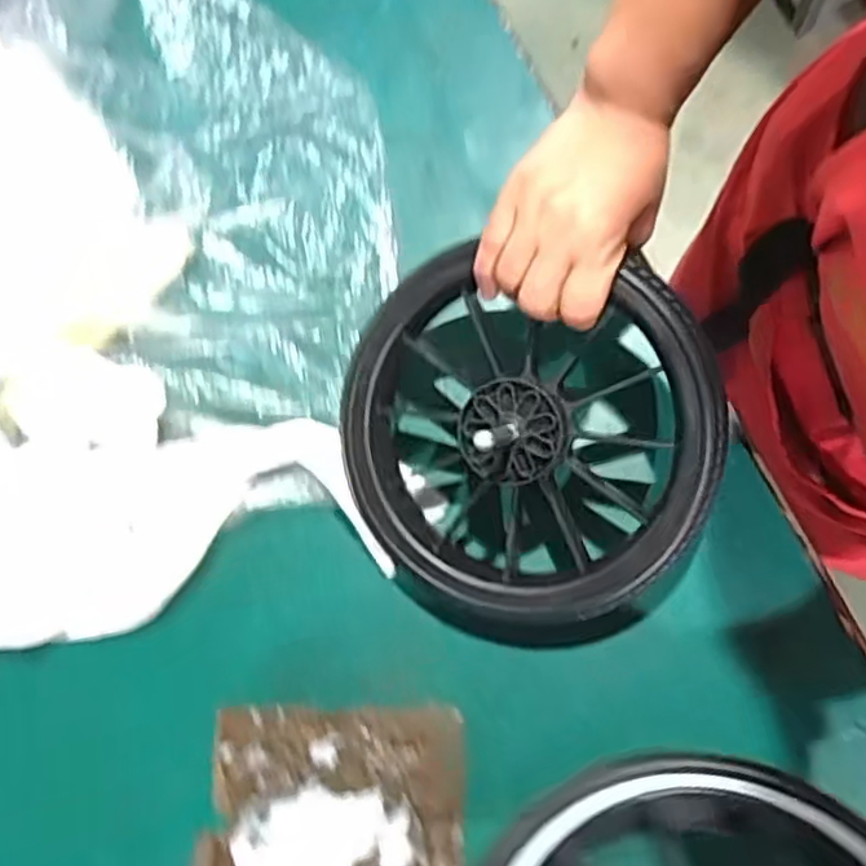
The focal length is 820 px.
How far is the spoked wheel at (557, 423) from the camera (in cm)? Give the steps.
Endpoints: (471, 240), (471, 631)
Actual size ≈ 22.8 cm
Size in the image = 631 - 240 = 391 px
Distance = focal length * actual size / size in the image = 820 * 22.8 / 391 = 47.8 cm
